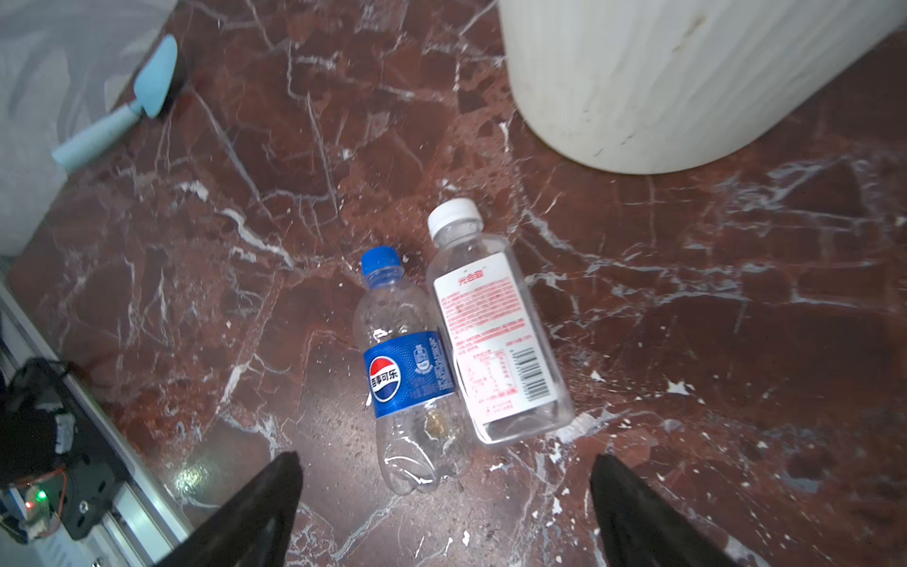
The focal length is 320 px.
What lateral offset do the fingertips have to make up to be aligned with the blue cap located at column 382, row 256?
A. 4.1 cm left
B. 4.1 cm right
A
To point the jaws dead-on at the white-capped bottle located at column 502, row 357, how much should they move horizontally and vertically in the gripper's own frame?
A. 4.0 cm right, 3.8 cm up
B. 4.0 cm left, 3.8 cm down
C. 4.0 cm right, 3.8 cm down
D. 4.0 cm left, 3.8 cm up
C
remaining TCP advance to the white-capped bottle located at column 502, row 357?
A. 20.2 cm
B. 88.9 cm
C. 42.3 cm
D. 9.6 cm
D
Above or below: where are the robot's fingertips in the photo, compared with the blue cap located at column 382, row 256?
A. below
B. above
A
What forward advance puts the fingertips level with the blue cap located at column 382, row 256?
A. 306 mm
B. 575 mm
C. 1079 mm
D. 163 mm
D
